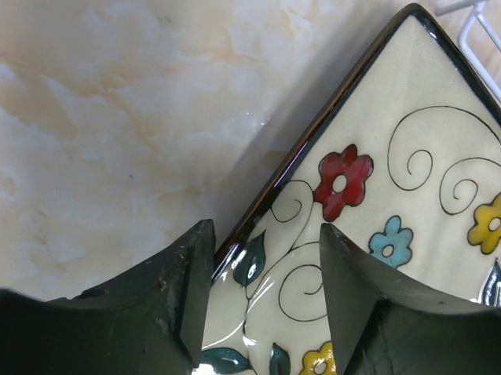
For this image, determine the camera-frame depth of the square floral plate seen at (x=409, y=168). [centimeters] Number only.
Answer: 18.3
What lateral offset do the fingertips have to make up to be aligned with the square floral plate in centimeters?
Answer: 7.7 to the right
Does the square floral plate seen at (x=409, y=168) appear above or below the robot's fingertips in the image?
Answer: above
